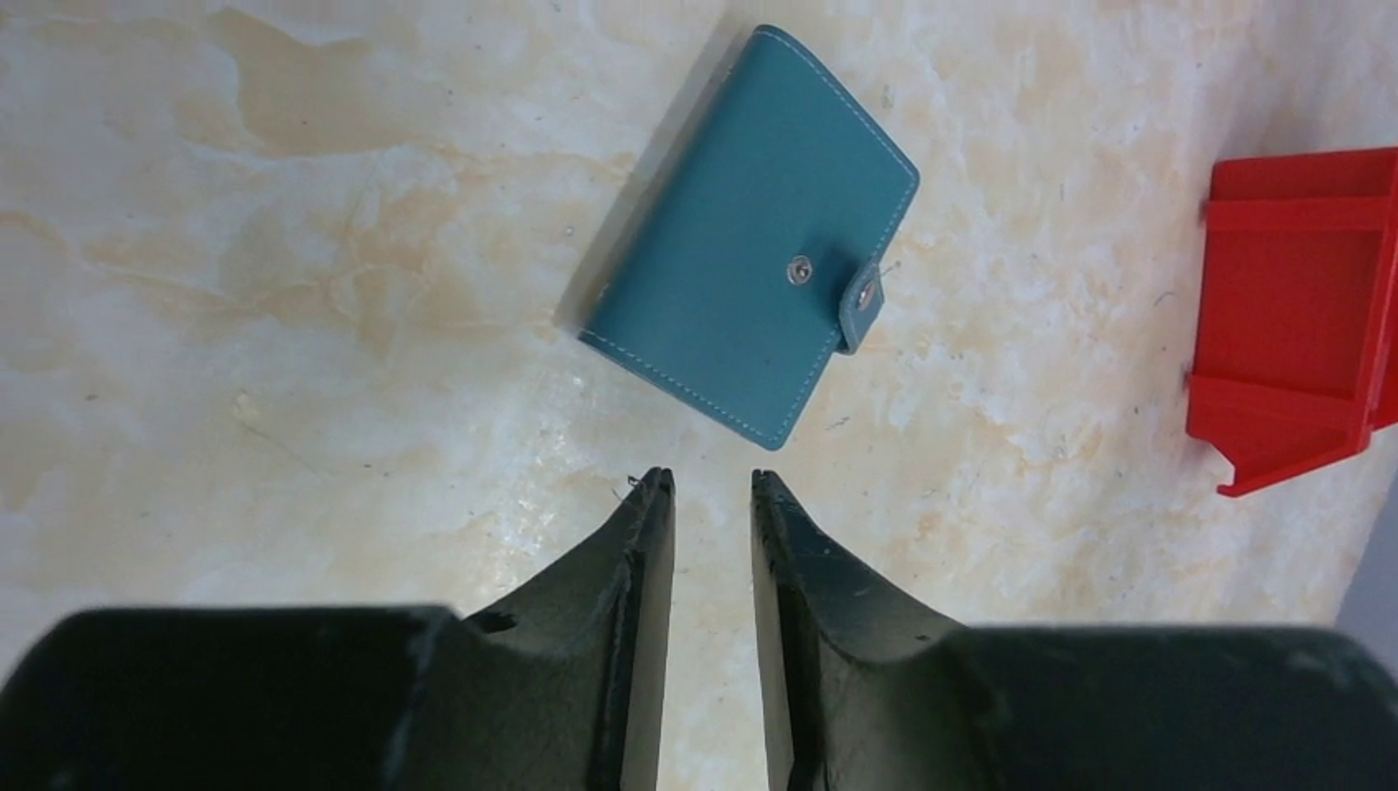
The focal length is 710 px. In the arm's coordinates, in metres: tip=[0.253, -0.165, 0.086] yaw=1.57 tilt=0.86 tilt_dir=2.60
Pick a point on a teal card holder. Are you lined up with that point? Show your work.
Teal card holder: at (744, 289)
Spot straight below the gripper: (584, 425)
Error right in the image ≈ 0.042 m
Error up in the image ≈ 0.040 m
Image right, in the arm's axes = (cos(yaw), sin(yaw)) = (cos(1.57), sin(1.57)) = (0.001, 1.000)
Image up, in the arm's axes = (-sin(yaw), cos(yaw)) = (-1.000, 0.001)
Move = error right × image right + error up × image up = 0.042 × (0.001, 1.000) + 0.040 × (-1.000, 0.001) = (-0.040, 0.042) m
New position = tip + move = (0.253, -0.165) + (-0.040, 0.042) = (0.213, -0.123) m
Distance to move = √((-0.040)² + 0.042²) = 0.058 m
Lined up (within 0.02 m)? 0.058 ≥ 0.02, so no
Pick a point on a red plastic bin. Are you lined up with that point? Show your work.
Red plastic bin: at (1293, 379)
Spot straight below the gripper: (584, 425)
Error right in the image ≈ 0.338 m
Error up in the image ≈ -0.005 m (measured in the arm's xy plane; from this camera angle, the point appears above the landing spot)
Image right, in the arm's axes = (cos(yaw), sin(yaw)) = (cos(1.57), sin(1.57)) = (0.001, 1.000)
Image up, in the arm's axes = (-sin(yaw), cos(yaw)) = (-1.000, 0.001)
Move = error right × image right + error up × image up = 0.338 × (0.001, 1.000) + (-0.005) × (-1.000, 0.001) = (0.005, 0.338) m
New position = tip + move = (0.253, -0.165) + (0.005, 0.338) = (0.258, 0.173) m
Distance to move = √(0.005² + 0.338²) = 0.338 m
Lined up (within 0.02 m)? 0.338 ≥ 0.02, so no
